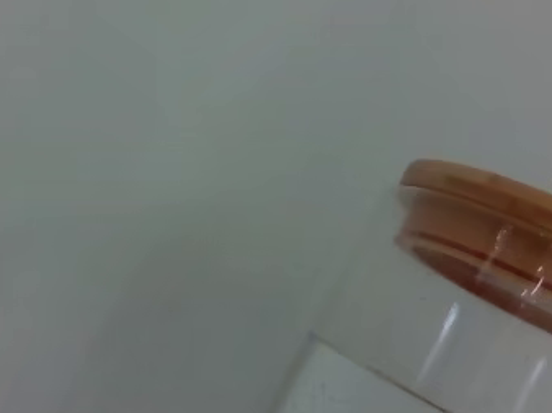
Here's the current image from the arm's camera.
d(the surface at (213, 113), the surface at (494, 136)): 15.9 centimetres.
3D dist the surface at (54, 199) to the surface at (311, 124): 14.2 centimetres.
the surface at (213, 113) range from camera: 52.0 centimetres.
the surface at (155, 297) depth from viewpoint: 51.8 centimetres.
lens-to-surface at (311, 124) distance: 53.6 centimetres.
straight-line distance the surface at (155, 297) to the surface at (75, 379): 5.9 centimetres.
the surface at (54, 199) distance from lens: 49.9 centimetres.
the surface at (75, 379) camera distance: 50.8 centimetres.
